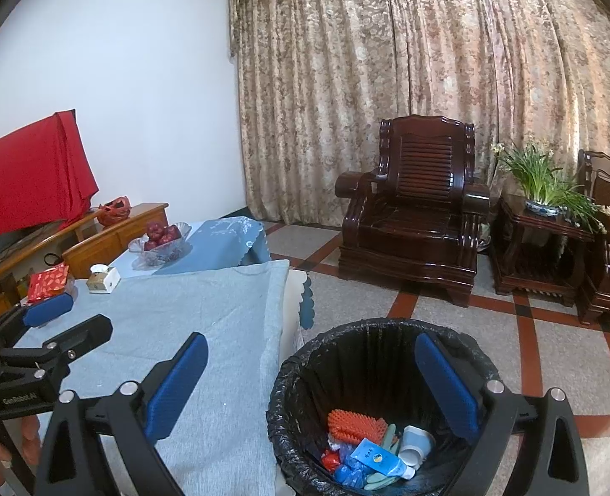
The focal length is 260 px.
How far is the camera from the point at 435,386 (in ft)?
0.295

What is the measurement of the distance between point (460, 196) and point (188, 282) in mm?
1632

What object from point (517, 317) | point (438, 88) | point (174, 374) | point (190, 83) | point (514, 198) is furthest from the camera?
point (190, 83)

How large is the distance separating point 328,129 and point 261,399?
2.207m

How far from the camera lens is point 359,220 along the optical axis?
140.6 cm

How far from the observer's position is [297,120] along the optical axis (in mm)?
2192

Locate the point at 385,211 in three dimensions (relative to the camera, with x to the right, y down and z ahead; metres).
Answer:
(0.524, -0.243, 1.618)

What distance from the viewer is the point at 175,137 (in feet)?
6.276

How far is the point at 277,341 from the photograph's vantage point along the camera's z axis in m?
0.439

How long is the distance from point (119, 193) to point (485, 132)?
9.024ft

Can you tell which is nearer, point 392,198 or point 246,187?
point 392,198

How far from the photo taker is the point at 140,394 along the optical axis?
2.53 inches

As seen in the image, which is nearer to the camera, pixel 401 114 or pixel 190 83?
pixel 401 114

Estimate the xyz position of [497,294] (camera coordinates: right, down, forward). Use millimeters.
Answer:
(1129, 263, 1190)

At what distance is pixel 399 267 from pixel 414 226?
0.794 feet

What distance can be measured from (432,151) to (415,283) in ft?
3.015

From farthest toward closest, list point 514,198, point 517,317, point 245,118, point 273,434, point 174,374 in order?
point 245,118
point 514,198
point 517,317
point 273,434
point 174,374

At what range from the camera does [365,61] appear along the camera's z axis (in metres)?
1.642

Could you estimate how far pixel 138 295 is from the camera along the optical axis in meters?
0.646

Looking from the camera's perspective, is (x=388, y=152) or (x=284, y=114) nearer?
(x=388, y=152)

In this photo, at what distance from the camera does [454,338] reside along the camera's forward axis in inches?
14.22

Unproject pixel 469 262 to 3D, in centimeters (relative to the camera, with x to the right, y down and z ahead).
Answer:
(81.4, 6.2, 109.2)

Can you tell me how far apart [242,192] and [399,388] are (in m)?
2.666
